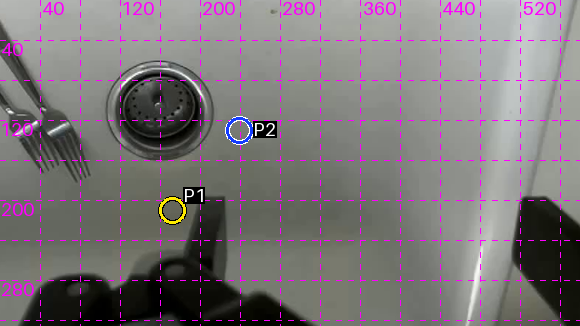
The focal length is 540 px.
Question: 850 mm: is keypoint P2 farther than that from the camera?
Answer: No.

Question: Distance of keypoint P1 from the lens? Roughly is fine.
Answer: From the lens, keypoint P1 is about 632 mm away.

